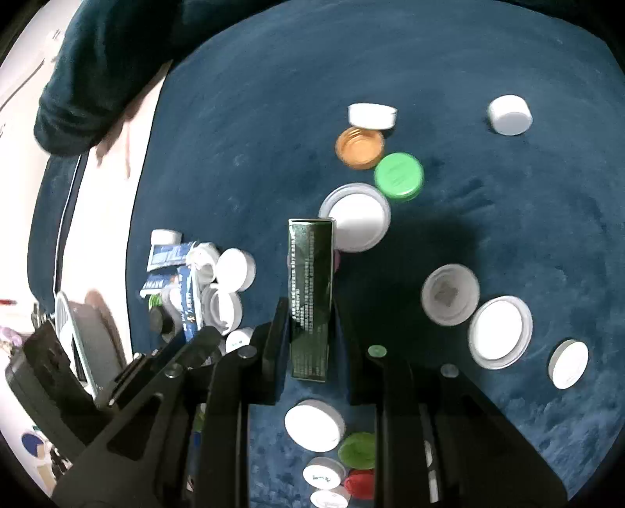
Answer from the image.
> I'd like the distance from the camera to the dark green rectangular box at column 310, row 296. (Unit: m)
0.107 meters
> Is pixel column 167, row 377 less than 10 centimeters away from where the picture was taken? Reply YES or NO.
YES
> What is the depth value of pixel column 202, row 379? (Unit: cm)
7.1 centimeters
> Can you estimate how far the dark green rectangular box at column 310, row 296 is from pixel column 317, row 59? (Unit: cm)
19.2 centimeters
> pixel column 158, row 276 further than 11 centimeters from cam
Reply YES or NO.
YES
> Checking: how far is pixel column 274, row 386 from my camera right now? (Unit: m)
0.071 meters
